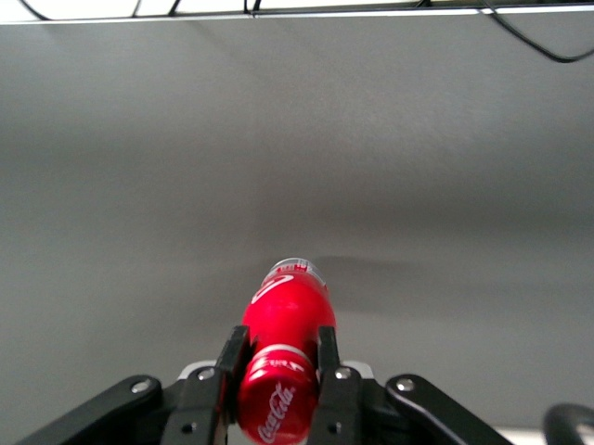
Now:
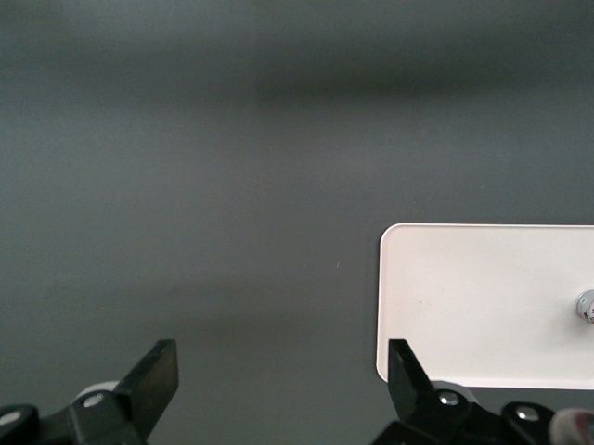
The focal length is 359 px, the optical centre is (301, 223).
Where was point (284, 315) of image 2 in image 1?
out of view
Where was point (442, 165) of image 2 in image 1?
[565, 352]
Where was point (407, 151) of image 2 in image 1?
[509, 329]
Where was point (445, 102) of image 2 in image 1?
[575, 251]
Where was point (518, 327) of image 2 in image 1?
out of view
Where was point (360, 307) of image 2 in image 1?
out of view
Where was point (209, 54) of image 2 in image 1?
[181, 160]
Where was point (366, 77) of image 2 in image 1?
[446, 208]
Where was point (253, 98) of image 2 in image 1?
[255, 237]
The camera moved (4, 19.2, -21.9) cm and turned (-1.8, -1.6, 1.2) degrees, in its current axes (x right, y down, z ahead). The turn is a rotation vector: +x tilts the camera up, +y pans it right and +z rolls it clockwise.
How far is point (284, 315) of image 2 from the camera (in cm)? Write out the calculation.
In image 1: out of view, so can't triangulate
Depth by eye ≈ 56.8 cm
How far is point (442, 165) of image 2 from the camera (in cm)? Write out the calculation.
In image 1: (565, 352)
Lens distortion: small
Without the rotation = (565, 352) rotated by (1.8, 1.6, -1.2) degrees = (580, 336)
Disparity in y = 336 - 165 = 171 px
Pixels from centre = 336 - 223 = 113 px
Depth = (focal length × move down - pixels from centre × move ahead) / disparity = (359 × 19.2 - 113 × (-21.9)) / 171 = (6892.8 - (-2474.7)) / 171 = 9367.5 / 171 = 54.8 cm
